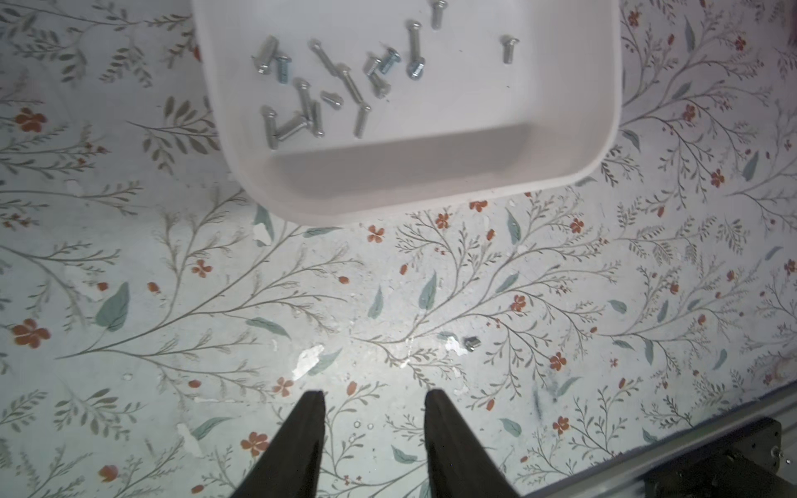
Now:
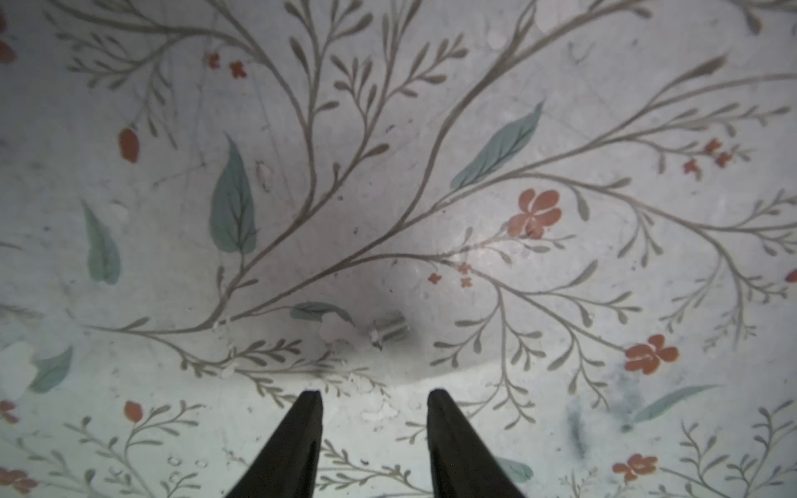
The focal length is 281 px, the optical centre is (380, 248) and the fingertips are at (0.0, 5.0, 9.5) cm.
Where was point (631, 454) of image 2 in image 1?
[558, 416]
